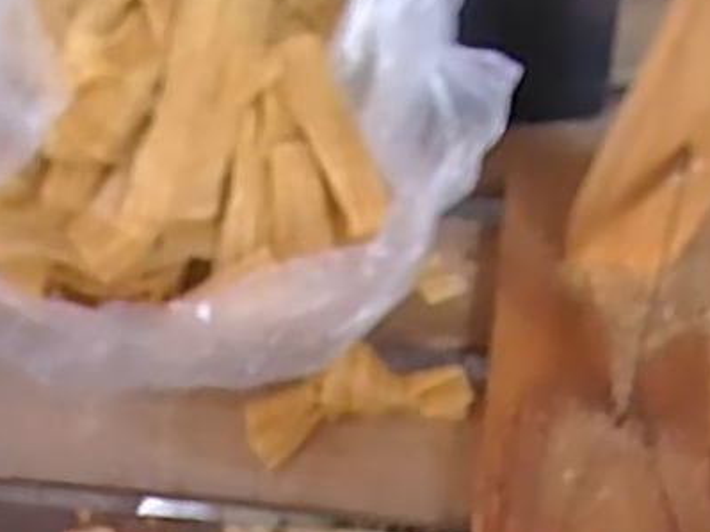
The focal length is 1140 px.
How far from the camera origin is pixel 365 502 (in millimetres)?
394

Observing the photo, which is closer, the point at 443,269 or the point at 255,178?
the point at 255,178

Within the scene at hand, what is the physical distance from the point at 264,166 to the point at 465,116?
0.077m

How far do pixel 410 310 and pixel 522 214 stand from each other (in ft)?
0.193

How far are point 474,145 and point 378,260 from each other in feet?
0.208

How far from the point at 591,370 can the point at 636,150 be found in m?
0.084

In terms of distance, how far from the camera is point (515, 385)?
409mm

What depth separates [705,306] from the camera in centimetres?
42.7

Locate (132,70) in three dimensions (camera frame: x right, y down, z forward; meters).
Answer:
(-0.081, -0.071, 0.413)

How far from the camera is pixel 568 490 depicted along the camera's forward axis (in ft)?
1.264

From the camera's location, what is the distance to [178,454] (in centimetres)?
40.1

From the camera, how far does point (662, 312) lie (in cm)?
42.5

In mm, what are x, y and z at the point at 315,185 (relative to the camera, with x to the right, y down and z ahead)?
(-14, -29, 410)

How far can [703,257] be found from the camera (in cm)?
43.9

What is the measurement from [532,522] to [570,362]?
6.5cm

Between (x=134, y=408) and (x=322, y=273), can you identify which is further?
(x=134, y=408)

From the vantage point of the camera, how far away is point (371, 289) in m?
0.387

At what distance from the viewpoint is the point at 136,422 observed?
41.1cm

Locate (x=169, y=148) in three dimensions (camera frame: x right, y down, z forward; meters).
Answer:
(-0.064, -0.041, 0.395)

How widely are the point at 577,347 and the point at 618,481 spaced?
0.053 metres
